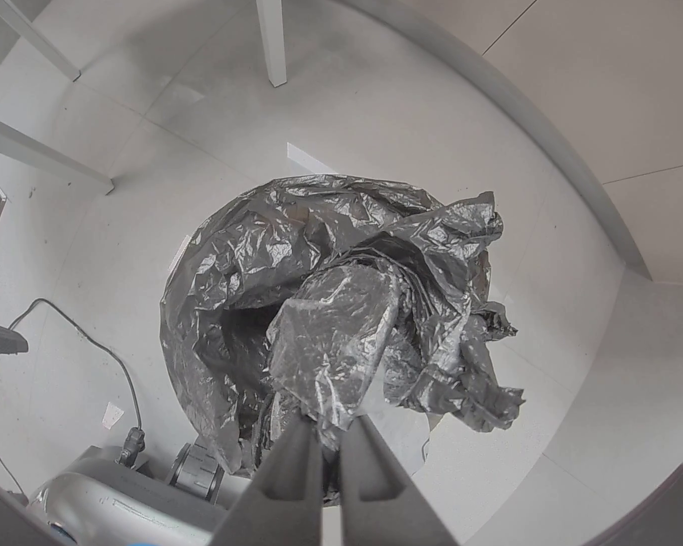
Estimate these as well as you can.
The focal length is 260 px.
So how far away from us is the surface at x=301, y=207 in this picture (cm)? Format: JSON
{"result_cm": 13.9}
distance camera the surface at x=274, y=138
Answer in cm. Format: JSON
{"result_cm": 40.1}
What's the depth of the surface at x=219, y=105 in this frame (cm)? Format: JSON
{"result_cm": 38.0}
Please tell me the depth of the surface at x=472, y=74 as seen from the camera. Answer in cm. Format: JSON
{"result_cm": 43.4}
